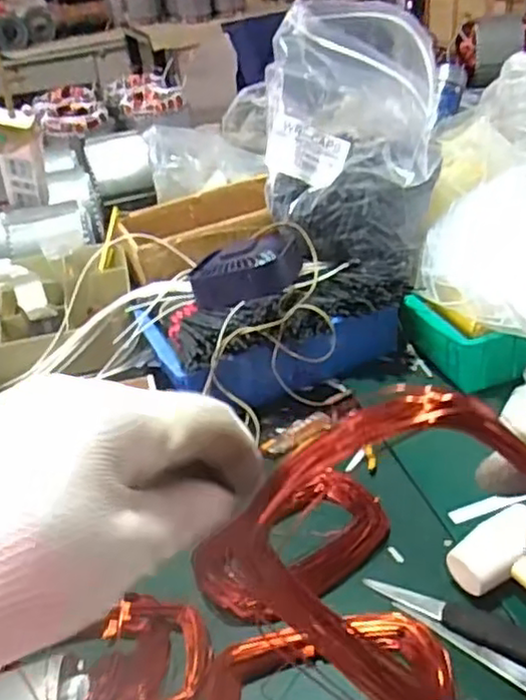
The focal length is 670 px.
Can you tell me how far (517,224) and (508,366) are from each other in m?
0.180

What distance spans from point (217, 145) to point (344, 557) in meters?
1.119

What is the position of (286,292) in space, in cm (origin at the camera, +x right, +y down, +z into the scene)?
(2.8, -6.8, 80.6)

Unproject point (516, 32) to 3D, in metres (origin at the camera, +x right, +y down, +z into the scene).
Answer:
(0.629, -0.786, 1.692)

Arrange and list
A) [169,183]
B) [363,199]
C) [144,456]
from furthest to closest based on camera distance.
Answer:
1. [169,183]
2. [363,199]
3. [144,456]

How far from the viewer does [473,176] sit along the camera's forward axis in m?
0.920

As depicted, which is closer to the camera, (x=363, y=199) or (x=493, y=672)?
(x=493, y=672)

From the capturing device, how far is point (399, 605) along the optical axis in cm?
54.4

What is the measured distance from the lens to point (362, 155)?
0.821 m

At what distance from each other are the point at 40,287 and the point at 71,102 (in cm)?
81.5

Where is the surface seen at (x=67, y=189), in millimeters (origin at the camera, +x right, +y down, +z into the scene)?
(-331, -273, 1173)

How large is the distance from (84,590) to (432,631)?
0.400 metres

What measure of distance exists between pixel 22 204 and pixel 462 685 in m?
0.916

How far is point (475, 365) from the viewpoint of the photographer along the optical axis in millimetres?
751

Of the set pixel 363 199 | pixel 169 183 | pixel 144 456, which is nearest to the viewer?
pixel 144 456

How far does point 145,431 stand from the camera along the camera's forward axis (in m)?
0.218

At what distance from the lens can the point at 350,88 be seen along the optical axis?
0.822 meters

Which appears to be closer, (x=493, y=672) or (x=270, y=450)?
(x=493, y=672)

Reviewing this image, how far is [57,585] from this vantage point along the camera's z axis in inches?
7.67

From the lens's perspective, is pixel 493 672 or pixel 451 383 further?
pixel 451 383

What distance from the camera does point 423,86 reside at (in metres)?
0.774

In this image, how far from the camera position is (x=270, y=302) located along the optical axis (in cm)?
74.7

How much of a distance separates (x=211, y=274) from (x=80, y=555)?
605 mm
